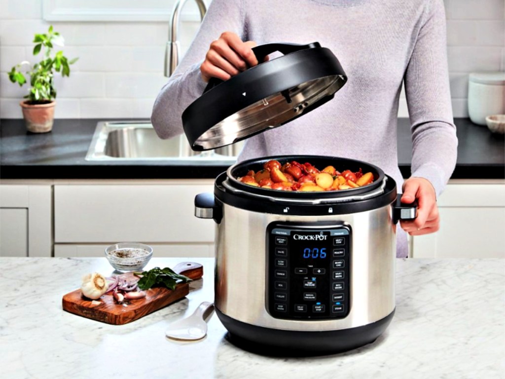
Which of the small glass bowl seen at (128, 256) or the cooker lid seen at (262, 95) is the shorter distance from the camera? cooker lid
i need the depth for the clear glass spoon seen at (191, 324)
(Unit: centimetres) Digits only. 183.3
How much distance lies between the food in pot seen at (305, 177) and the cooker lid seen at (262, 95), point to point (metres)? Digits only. 0.247
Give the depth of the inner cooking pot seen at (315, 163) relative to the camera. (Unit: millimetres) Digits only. 1927
